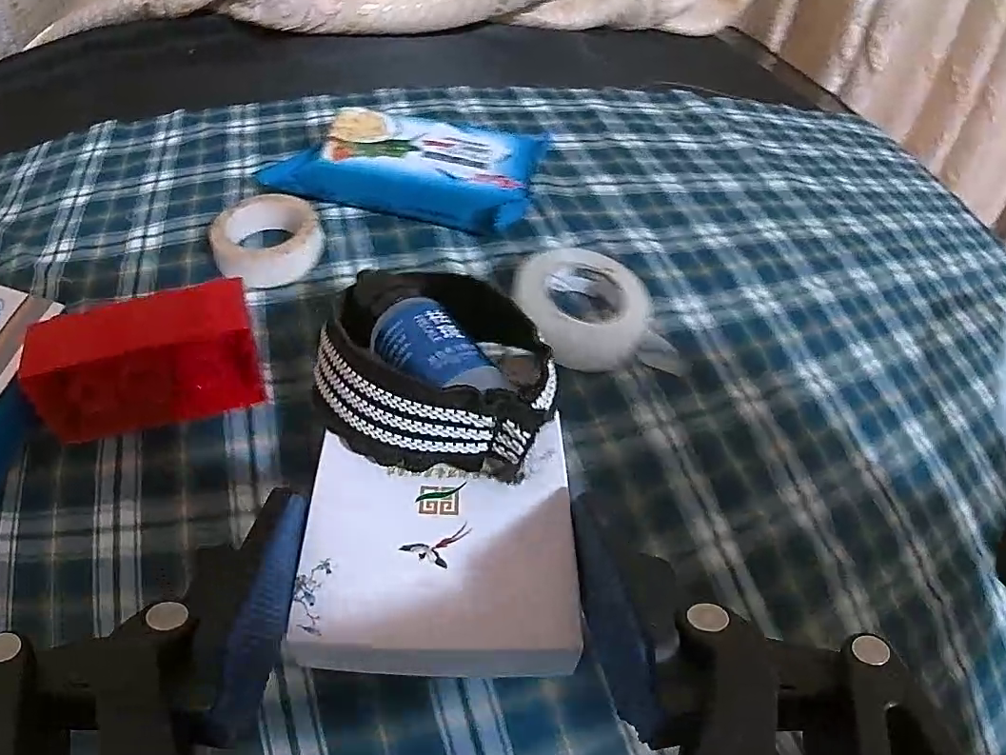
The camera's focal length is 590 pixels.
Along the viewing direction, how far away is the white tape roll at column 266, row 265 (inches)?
approximately 7.3 in

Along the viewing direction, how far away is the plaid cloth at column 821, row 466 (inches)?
approximately 6.2 in

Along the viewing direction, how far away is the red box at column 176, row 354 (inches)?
approximately 5.3 in

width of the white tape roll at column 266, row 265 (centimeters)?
approximately 3.7 cm

